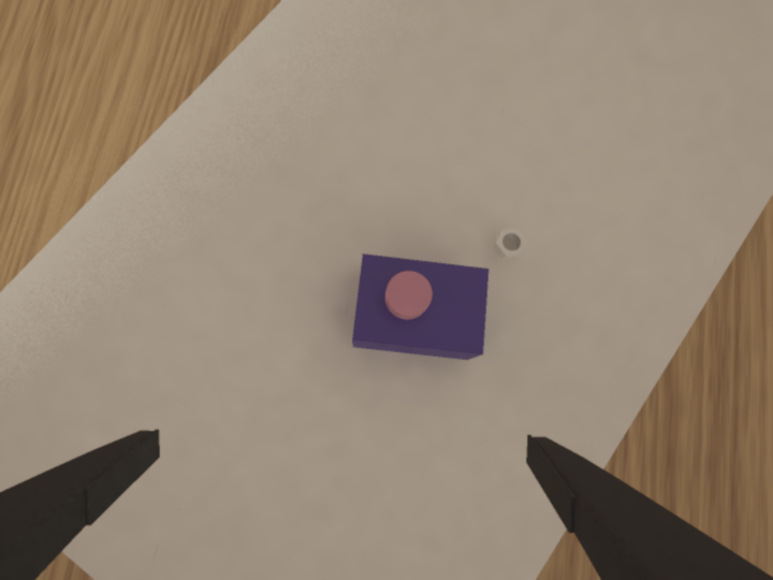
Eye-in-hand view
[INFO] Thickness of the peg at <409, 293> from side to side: 0.022 m
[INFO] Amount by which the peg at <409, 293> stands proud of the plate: 0.011 m
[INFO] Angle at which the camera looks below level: 78 degrees
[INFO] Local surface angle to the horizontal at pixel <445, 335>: 0 degrees
